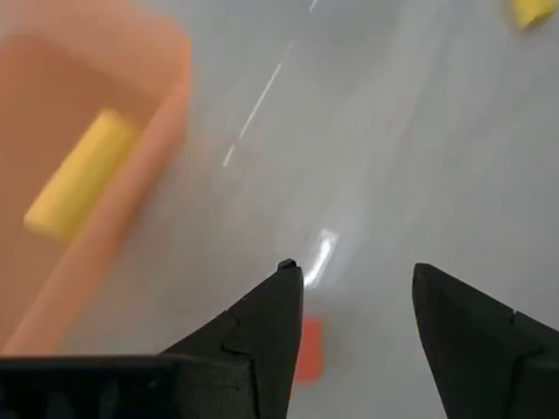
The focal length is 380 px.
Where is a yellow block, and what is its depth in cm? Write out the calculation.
Position in the image: (61, 208)
Endpoints: (43, 234), (123, 119)
Span in pixels = √((123 - 43)² + (234 - 119)²) = 140 px
Actual span ≈ 6.8 cm
Distance = focal length × actual span / span in pixels = 380 × 6.8 / 140 = 18.5 cm
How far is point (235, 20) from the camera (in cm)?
25.2
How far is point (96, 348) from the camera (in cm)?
20.3
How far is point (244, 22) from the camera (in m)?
0.253
